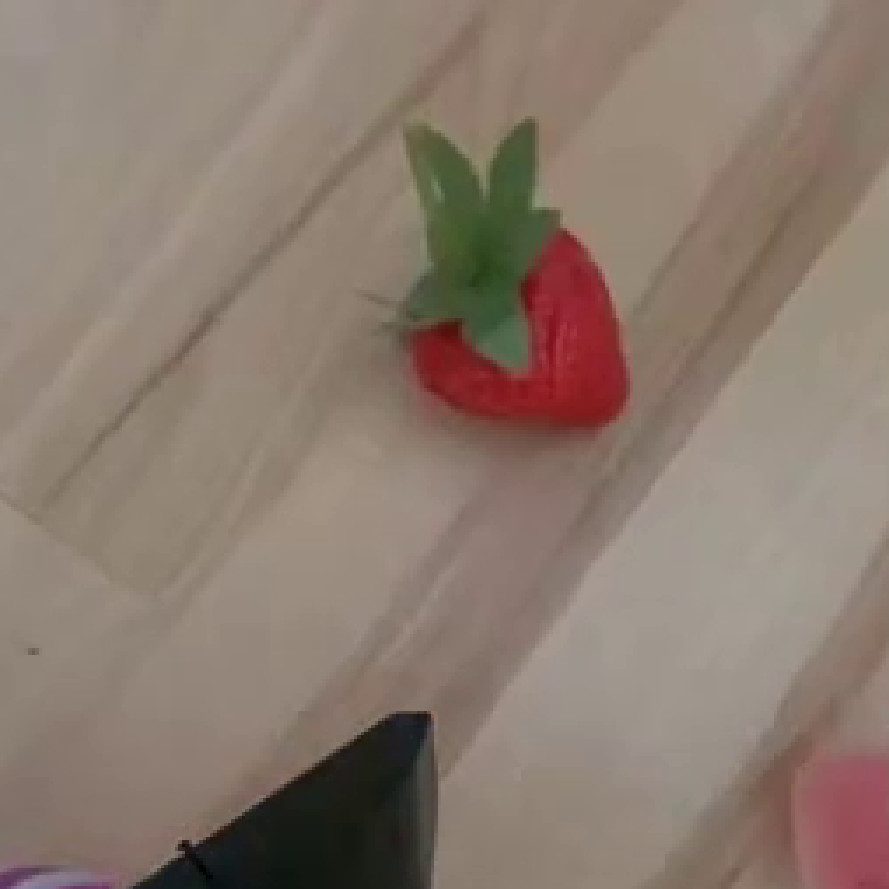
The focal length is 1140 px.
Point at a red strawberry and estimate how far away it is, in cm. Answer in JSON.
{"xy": [505, 313], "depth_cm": 15.5}
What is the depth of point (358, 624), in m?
0.17
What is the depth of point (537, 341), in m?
0.16
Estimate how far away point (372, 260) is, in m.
0.18
